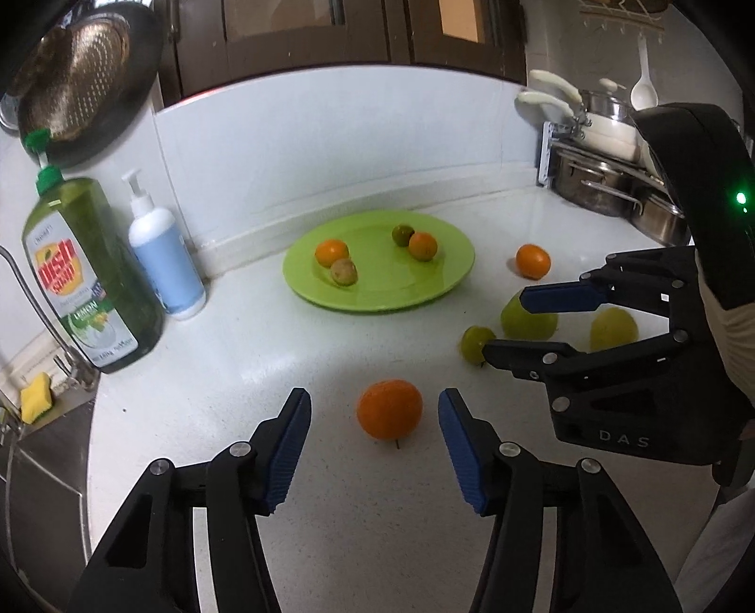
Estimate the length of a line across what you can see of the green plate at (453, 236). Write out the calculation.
Physical span ≈ 21.9 cm
Opposite edges: (282, 265), (475, 257)
Span in the image = √((475 - 282)² + (265 - 257)²) = 193 px
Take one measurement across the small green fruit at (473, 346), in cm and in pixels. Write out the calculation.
Physical span ≈ 3.0 cm
Opposite edges: (467, 361), (483, 326)
Span in the image = √((483 - 467)² + (361 - 326)²) = 38 px
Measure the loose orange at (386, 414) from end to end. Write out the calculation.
Physical span ≈ 4.1 cm
Opposite edges: (369, 435), (412, 384)
Span in the image = √((412 - 369)² + (435 - 384)²) = 67 px
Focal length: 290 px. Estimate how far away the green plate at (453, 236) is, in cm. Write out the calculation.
Depth = focal length · physical span / span in the image = 290 · 21.9 / 193 = 32.9 cm
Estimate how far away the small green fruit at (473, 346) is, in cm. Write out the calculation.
Depth = focal length · physical span / span in the image = 290 · 3.0 / 38 = 22.9 cm
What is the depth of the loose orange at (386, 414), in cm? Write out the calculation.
Depth = focal length · physical span / span in the image = 290 · 4.1 / 67 = 17.7 cm
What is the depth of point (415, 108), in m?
0.364
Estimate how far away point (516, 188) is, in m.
0.546
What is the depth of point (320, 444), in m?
0.182
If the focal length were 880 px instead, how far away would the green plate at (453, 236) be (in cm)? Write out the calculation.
Depth = focal length · physical span / span in the image = 880 · 21.9 / 193 = 99.9 cm
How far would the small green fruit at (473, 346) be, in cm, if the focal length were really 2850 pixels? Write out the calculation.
Depth = focal length · physical span / span in the image = 2850 · 3.0 / 38 = 225.0 cm
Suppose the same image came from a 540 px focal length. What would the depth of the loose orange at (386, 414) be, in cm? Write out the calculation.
Depth = focal length · physical span / span in the image = 540 · 4.1 / 67 = 33.0 cm
